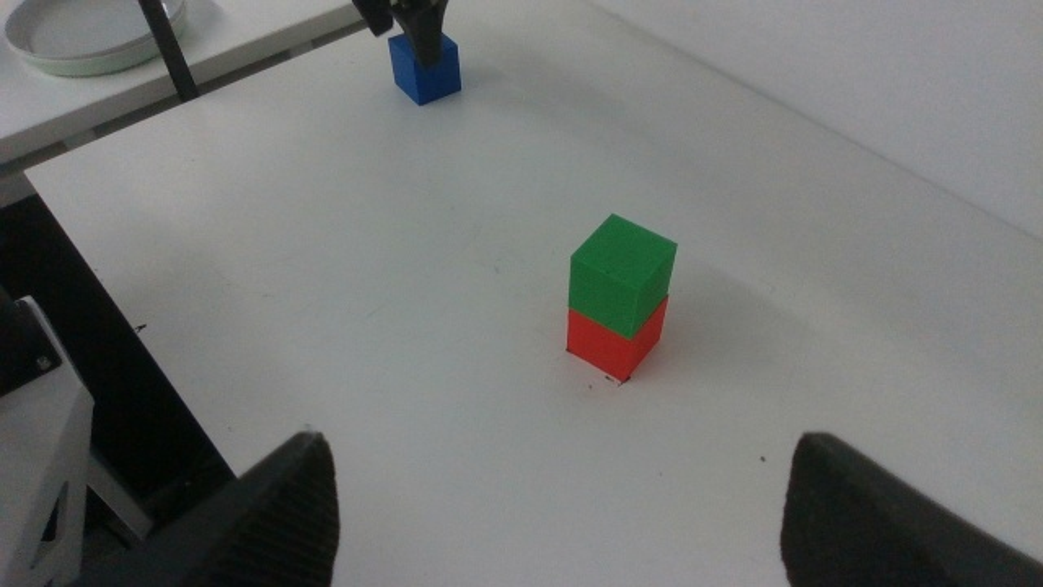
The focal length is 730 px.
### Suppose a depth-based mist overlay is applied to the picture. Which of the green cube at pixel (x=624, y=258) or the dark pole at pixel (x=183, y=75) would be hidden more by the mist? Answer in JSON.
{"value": "the dark pole"}

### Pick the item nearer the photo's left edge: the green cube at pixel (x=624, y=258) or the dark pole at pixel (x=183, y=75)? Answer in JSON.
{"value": "the dark pole"}

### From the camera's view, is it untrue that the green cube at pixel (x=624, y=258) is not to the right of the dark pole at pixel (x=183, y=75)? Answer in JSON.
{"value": "yes"}

